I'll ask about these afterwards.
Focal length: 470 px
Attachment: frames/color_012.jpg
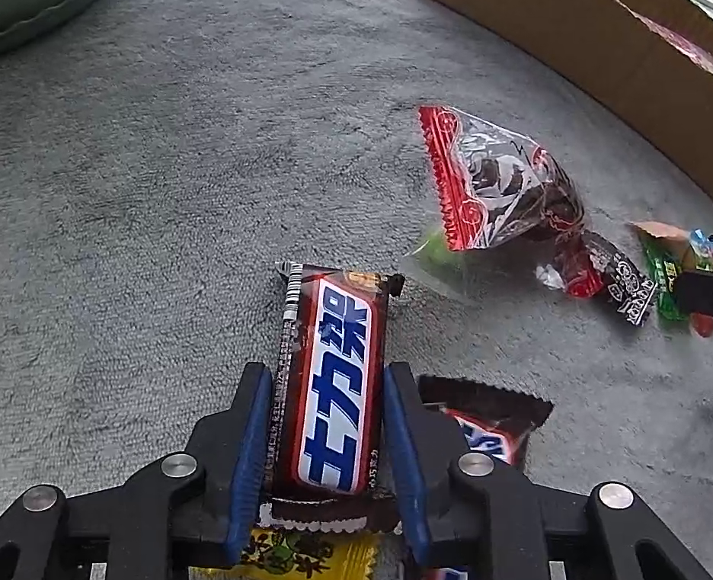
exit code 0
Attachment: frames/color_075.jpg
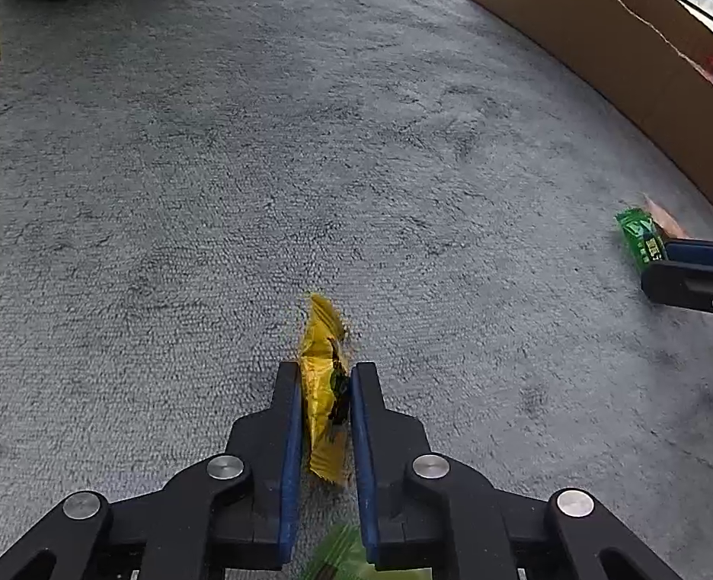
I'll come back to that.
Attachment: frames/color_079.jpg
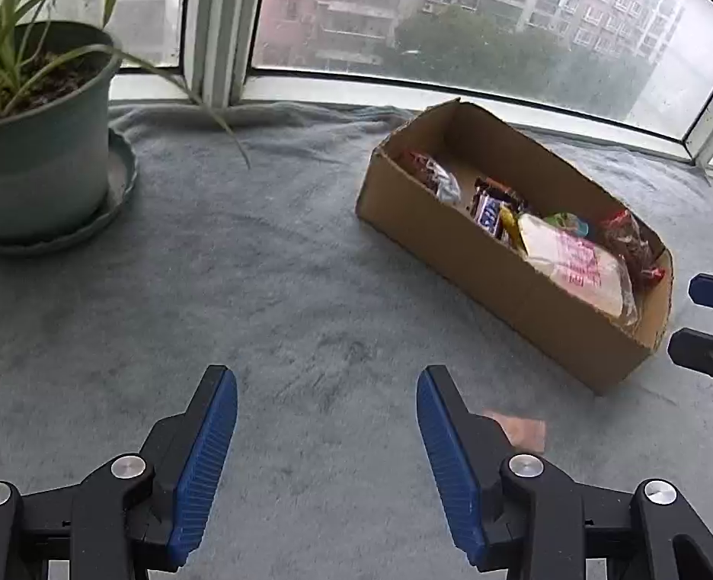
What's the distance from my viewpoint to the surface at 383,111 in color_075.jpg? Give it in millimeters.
191 mm
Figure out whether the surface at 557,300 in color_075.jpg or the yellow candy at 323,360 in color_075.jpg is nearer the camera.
The yellow candy at 323,360 in color_075.jpg
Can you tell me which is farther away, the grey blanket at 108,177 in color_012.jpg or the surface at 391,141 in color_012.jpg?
The surface at 391,141 in color_012.jpg
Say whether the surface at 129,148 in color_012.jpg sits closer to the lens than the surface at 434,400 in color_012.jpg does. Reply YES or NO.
NO
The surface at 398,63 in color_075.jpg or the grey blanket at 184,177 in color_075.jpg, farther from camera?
The surface at 398,63 in color_075.jpg
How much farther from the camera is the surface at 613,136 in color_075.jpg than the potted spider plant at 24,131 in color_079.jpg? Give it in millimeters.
46 mm
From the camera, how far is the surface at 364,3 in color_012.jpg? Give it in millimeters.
228 mm
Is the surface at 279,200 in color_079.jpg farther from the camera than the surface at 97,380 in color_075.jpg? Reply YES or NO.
YES
